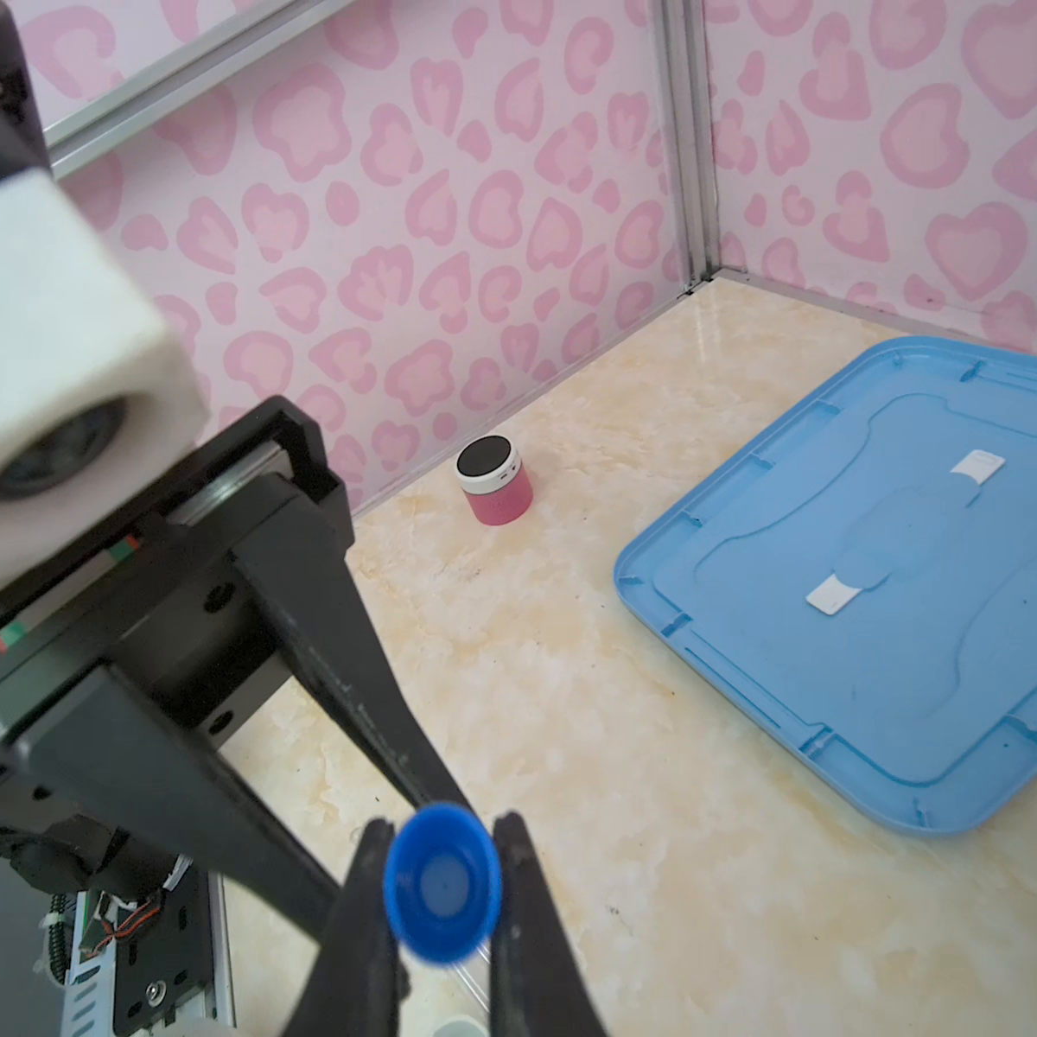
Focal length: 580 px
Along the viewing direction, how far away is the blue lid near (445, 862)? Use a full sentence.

The camera is separated from the blue lid near (445, 862) by 8.1 cm.

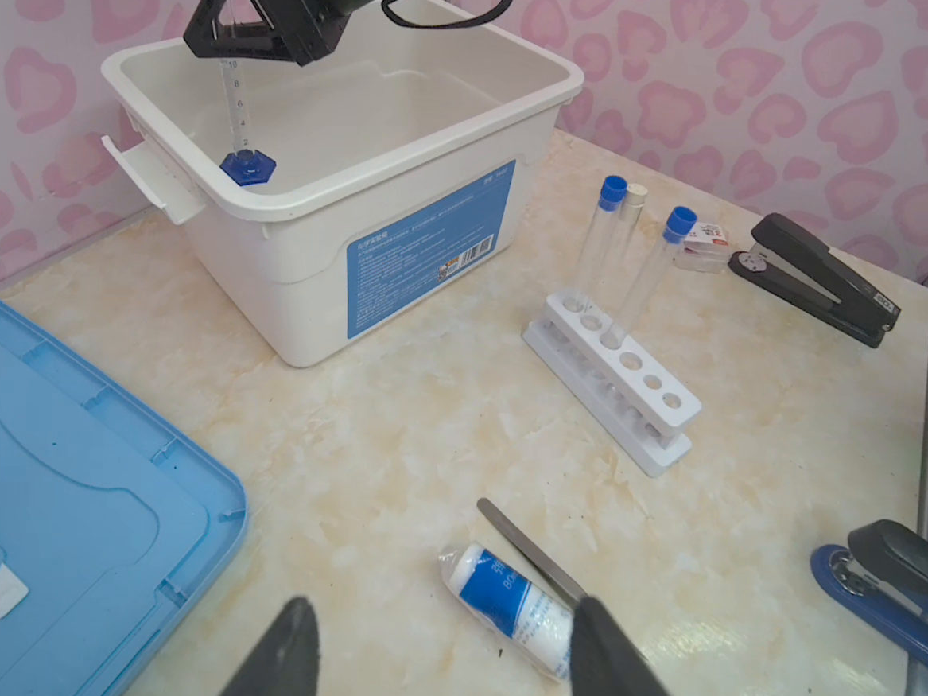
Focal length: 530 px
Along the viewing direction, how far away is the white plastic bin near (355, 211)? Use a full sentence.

The camera is separated from the white plastic bin near (355, 211) by 35.2 cm.

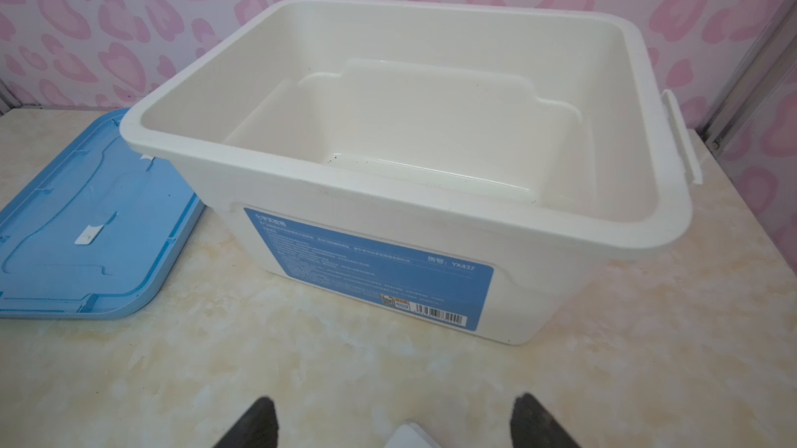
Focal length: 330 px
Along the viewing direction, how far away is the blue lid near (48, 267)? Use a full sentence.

The camera is separated from the blue lid near (48, 267) by 35.9 cm.

